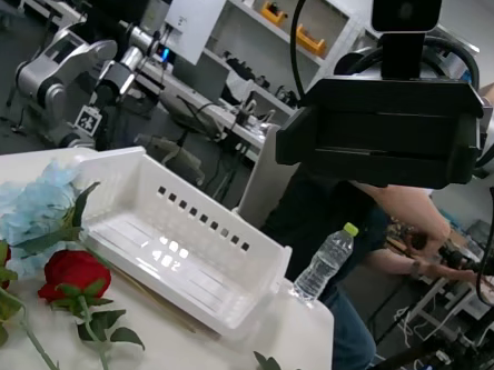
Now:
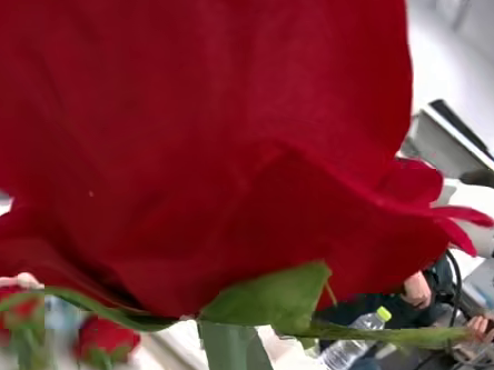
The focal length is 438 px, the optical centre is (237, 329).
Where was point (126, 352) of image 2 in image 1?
[97, 289]
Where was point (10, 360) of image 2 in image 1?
out of view
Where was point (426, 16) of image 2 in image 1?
out of view
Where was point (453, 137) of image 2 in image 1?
hidden
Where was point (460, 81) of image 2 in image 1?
out of view
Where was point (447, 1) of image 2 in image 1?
out of view
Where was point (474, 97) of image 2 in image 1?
hidden
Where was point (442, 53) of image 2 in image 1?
out of view
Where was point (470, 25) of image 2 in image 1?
out of view
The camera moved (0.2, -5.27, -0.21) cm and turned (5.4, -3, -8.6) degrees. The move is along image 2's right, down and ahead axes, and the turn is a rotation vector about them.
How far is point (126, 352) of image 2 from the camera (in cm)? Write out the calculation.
In image 1: (97, 289)
Lens distortion: small
With the camera's turn undone = (97, 289) rotated by (-5.4, 3, 8.6) degrees = (127, 312)
Shift in y = 312 - 352 = -40 px
Pixels from centre = 312 - 329 = -17 px
Depth = (focal length * move down - pixels from centre * move ahead) / shift = (438 * (-5.27) - (-17) * (-0.21)) / (-40) = (-2308.26 - 3.57) / (-40) = -2311.83 / (-40) = 57.8 cm
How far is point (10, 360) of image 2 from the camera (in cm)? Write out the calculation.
In image 1: out of view, so can't triangulate
Estimated depth ≈ 50.4 cm
